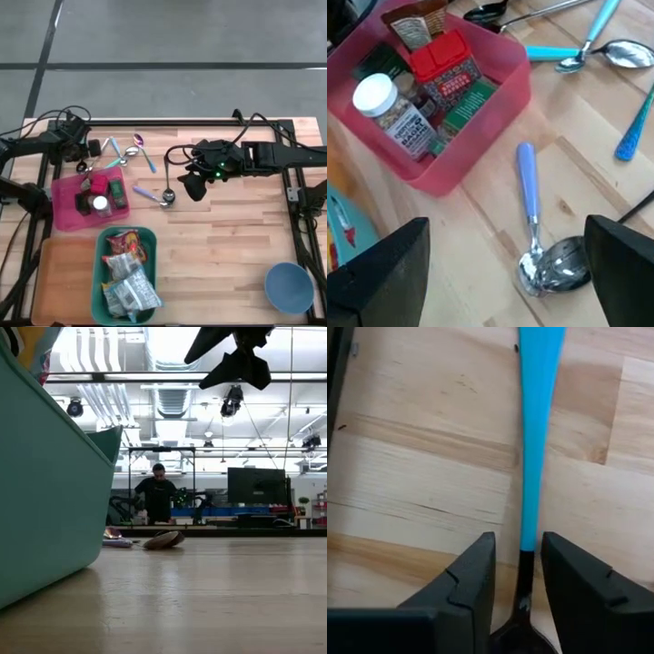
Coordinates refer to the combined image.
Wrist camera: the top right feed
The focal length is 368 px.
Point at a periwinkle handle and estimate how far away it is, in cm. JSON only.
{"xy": [530, 188], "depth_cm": 37.1}
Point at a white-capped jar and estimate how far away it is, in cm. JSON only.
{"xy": [375, 92], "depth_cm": 35.9}
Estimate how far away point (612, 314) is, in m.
0.098
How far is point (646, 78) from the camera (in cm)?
38.6
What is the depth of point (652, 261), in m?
0.078
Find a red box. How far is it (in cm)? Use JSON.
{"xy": [443, 65], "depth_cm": 38.0}
